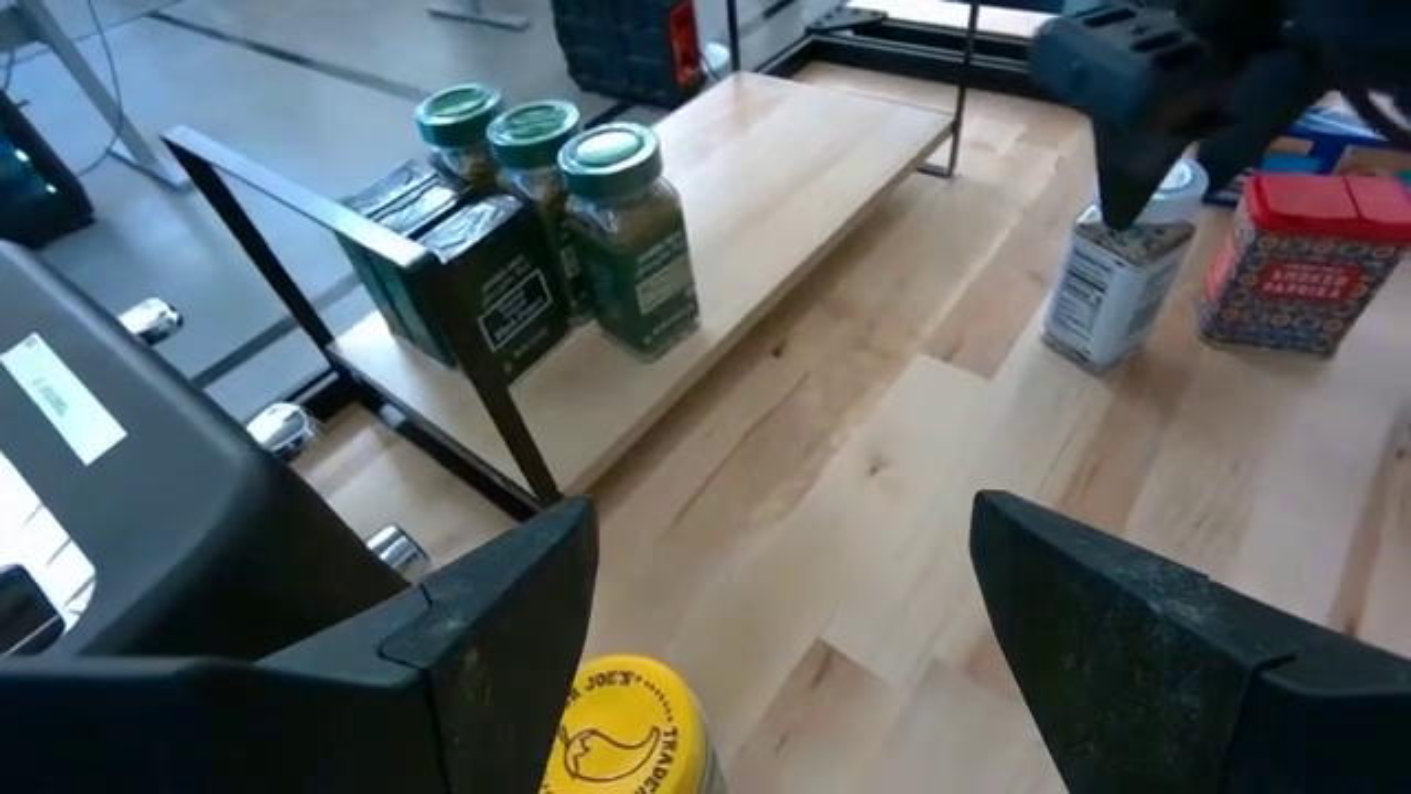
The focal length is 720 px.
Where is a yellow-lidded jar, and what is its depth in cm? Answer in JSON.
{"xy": [633, 748], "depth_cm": 18.5}
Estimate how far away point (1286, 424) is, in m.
0.356
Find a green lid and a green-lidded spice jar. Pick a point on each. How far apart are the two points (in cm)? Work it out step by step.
Green lid: at (609, 157), depth ≈ 30.6 cm
Green-lidded spice jar: at (625, 212), depth ≈ 31.6 cm
Gap across the image ≈ 2.2 cm
Depth gap = 31.6 - 30.6 = 1.0 cm
Distance = √(gap across the image² + depth gap²) = √(2.2² + 1.0²) = 2.4 cm
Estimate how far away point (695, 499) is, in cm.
37.0
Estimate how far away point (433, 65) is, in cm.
310.1
